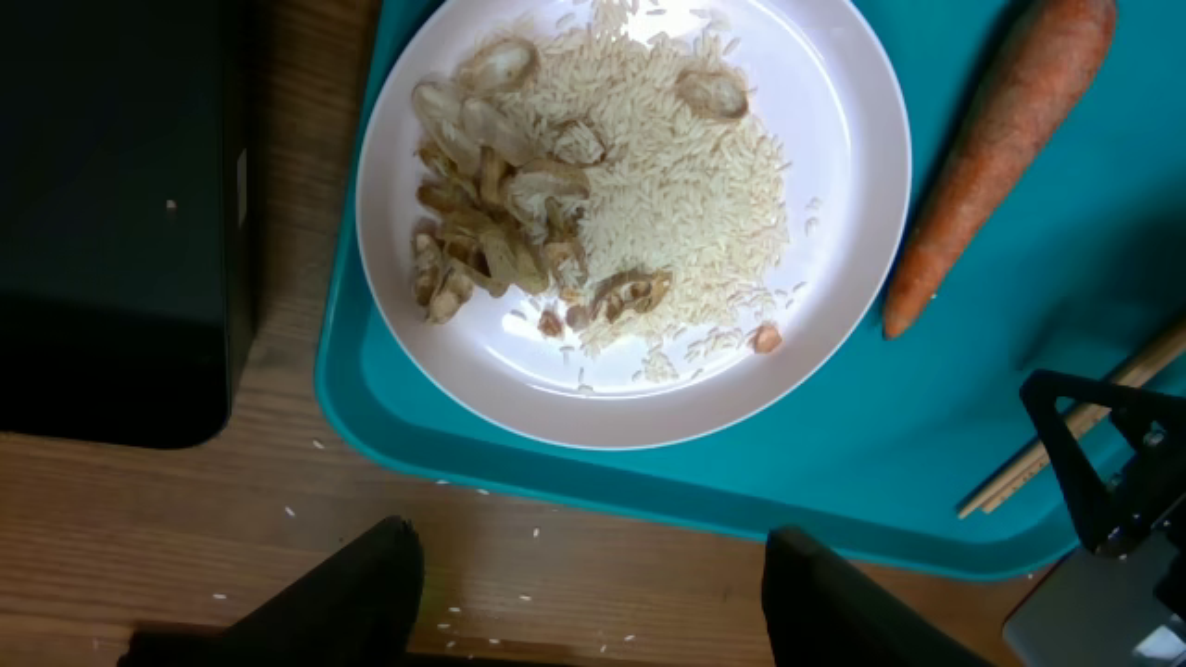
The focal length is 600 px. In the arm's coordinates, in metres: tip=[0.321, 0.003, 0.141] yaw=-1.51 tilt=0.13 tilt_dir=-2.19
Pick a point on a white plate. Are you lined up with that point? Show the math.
White plate: at (808, 54)
Going straight down, the gripper lands at: (555, 245)
Gap right in the image: about 0.083 m
Gap up in the image: about 0.057 m
Image right, in the arm's axes = (cos(yaw), sin(yaw)) = (cos(-1.51), sin(-1.51)) = (0.061, -0.998)
Image up, in the arm's axes = (-sin(yaw), cos(yaw)) = (0.998, 0.061)
Move = gap right * image right + gap up * image up = 0.083 * (0.061, -0.998) + 0.057 * (0.998, 0.061) = (0.062, -0.079) m
Target = tip + move = (0.321, 0.003) + (0.062, -0.079) = (0.383, -0.076) m
Length of the move = sqrt(0.062^2 + (-0.079)^2) = 0.100 m
Lined up (within 0.02 m)? 0.100 >= 0.02, so no
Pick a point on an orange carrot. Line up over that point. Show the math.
Orange carrot: at (1051, 54)
Going straight down, the gripper lands at: (555, 245)
Gap right in the image: about 0.152 m
Gap up in the image: about 0.060 m
Image right, in the arm's axes = (cos(yaw), sin(yaw)) = (cos(-1.51), sin(-1.51)) = (0.061, -0.998)
Image up, in the arm's axes = (-sin(yaw), cos(yaw)) = (0.998, 0.061)
Move = gap right * image right + gap up * image up = 0.152 * (0.061, -0.998) + 0.060 * (0.998, 0.061) = (0.069, -0.148) m
Target = tip + move = (0.321, 0.003) + (0.069, -0.148) = (0.390, -0.145) m
Length of the move = sqrt(0.069^2 + (-0.148)^2) = 0.163 m
Lined up before the move (within 0.02 m)? 0.163 >= 0.02, so no
